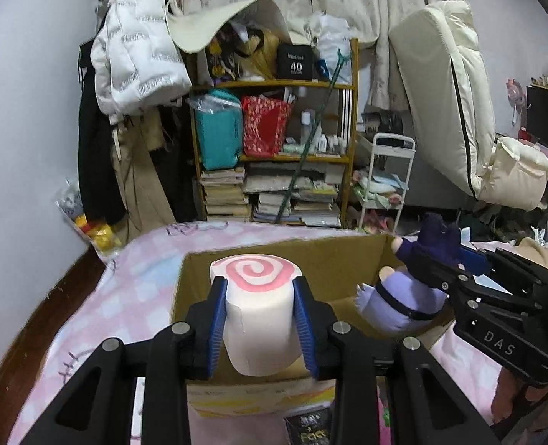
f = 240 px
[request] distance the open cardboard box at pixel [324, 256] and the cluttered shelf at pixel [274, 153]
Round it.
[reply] ~79 centimeters
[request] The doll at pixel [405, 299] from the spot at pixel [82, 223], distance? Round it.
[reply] ~108 centimeters
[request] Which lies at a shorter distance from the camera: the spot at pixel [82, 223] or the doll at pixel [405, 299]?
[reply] The doll at pixel [405, 299]
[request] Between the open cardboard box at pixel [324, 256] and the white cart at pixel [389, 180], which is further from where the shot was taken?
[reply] The white cart
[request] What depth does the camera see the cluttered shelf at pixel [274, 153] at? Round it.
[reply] ~98 centimeters
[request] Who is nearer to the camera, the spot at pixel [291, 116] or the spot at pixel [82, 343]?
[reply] The spot at pixel [82, 343]
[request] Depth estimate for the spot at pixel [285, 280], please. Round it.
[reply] ~12 centimeters
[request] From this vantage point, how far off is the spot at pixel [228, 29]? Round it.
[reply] ~68 centimeters
